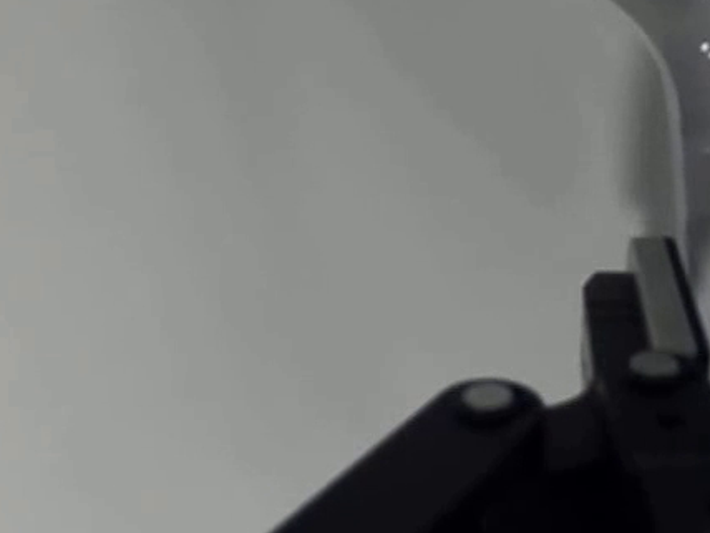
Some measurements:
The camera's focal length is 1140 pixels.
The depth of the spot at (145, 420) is 207 mm.
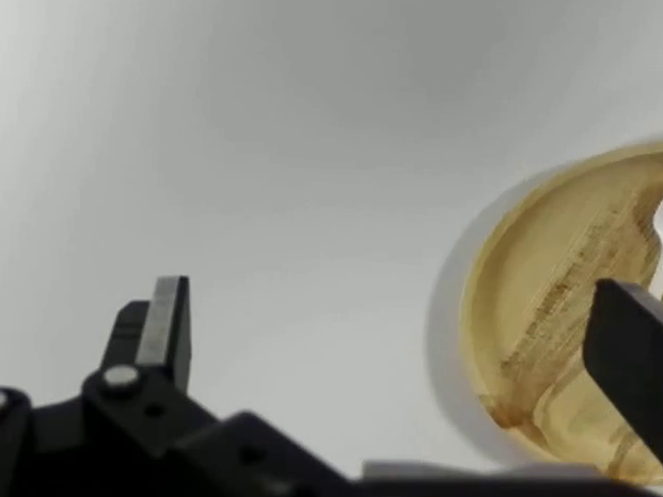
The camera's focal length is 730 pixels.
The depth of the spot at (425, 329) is 537 mm.
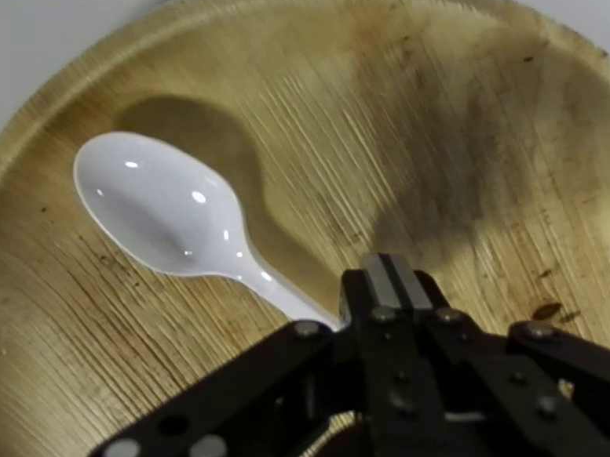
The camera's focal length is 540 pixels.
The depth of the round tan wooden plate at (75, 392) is 185 mm.
